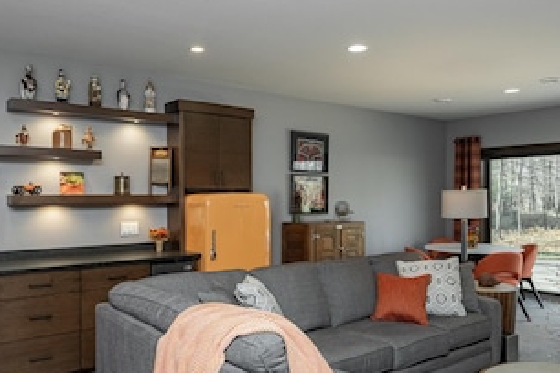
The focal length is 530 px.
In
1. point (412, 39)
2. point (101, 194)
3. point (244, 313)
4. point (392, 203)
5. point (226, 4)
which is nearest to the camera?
point (244, 313)

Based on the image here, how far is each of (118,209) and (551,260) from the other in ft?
17.9

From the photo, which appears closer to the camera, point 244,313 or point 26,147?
point 244,313

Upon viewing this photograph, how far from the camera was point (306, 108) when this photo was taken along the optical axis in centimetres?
632

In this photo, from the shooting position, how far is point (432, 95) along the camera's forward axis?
19.7 feet

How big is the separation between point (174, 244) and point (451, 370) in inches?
107

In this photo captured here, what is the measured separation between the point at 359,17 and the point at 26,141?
281cm

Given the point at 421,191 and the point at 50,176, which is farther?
the point at 421,191

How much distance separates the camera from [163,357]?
84.1 inches

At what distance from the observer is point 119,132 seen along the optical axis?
4.89 m

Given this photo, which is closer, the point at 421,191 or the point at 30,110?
the point at 30,110

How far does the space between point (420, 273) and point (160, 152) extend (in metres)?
2.58

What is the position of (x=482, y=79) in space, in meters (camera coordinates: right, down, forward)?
(1.96, -1.03, 5.14)

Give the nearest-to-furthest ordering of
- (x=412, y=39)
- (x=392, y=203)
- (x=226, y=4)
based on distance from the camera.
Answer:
(x=226, y=4), (x=412, y=39), (x=392, y=203)

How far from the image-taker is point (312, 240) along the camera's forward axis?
5.84 metres

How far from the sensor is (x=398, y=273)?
4.07 m

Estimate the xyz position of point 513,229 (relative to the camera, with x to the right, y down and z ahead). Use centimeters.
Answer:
(327, 61, 734)

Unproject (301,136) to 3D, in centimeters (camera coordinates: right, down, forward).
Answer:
(25, -58, 620)

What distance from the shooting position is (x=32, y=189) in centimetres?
438

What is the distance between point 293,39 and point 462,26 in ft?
3.86

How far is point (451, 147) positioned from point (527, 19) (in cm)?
466

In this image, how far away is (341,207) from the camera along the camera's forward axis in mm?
6420

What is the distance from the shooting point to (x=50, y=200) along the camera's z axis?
4.33 meters
